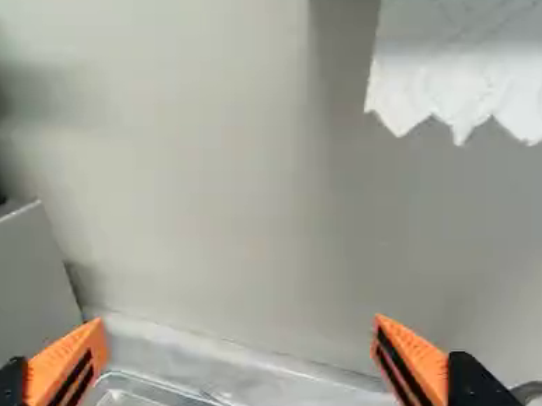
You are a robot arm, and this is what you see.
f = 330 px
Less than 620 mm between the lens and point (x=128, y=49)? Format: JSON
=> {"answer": true}
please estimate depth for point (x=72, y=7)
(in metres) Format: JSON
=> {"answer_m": 0.348}
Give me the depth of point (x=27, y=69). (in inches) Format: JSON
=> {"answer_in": 15.1}
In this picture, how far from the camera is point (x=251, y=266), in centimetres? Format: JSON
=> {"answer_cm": 41.1}
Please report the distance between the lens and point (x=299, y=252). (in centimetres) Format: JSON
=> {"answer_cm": 38.8}
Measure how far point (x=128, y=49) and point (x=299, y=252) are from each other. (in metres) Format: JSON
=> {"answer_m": 0.280}
